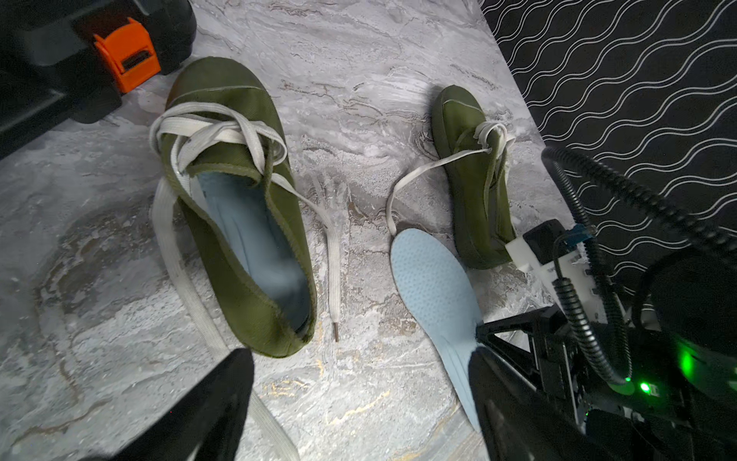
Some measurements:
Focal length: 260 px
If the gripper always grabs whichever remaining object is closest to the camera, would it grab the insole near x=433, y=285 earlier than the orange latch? No.
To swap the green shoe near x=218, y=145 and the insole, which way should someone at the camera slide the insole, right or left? Left.
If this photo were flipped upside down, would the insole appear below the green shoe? No.
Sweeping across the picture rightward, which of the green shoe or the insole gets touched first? The green shoe.
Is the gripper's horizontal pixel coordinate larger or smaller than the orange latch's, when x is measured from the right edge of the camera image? Smaller.
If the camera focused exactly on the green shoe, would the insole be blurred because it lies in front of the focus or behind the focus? Behind the focus.
